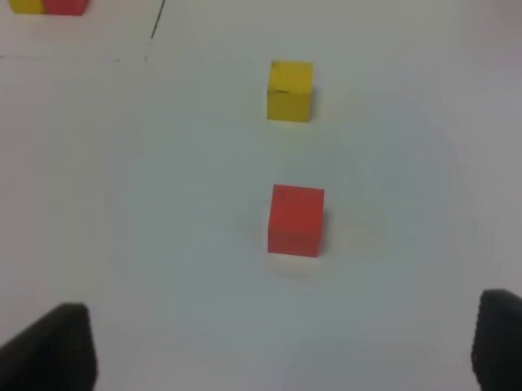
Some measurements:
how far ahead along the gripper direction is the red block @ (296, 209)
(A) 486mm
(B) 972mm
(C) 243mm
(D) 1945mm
C
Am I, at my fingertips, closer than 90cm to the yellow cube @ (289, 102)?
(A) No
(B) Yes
B
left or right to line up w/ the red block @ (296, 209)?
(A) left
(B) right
B
